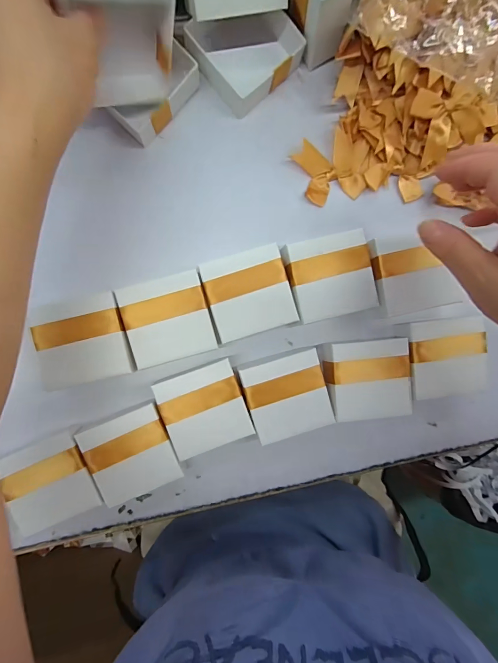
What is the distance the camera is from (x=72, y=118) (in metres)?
0.194

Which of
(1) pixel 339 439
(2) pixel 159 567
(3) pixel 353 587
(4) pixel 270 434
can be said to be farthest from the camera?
(2) pixel 159 567

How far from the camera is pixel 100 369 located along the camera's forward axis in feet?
0.888

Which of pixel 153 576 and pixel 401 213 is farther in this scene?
pixel 153 576

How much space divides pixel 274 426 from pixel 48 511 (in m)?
0.205

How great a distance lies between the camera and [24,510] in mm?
263

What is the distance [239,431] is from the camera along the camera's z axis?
287mm

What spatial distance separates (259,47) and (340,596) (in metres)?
0.440

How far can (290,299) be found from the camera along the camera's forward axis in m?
0.291

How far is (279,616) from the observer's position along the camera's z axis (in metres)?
0.198

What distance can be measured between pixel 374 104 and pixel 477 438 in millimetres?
327

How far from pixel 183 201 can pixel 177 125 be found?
2.40 inches

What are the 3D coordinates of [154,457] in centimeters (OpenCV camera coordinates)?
(-8.0, 10.8, 27.5)

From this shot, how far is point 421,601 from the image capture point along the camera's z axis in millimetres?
229

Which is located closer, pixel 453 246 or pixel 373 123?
pixel 453 246

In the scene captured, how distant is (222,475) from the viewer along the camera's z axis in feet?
1.021

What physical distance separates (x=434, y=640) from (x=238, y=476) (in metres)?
0.177

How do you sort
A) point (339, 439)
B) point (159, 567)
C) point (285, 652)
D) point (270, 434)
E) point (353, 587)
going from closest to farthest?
1. point (285, 652)
2. point (353, 587)
3. point (270, 434)
4. point (339, 439)
5. point (159, 567)

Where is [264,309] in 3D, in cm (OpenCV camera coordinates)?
(1.3, -1.7, 29.1)

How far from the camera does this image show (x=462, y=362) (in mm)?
314

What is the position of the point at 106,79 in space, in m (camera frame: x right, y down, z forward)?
(-0.111, -0.193, 0.269)

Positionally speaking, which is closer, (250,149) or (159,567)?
(250,149)

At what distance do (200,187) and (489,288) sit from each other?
0.242 metres
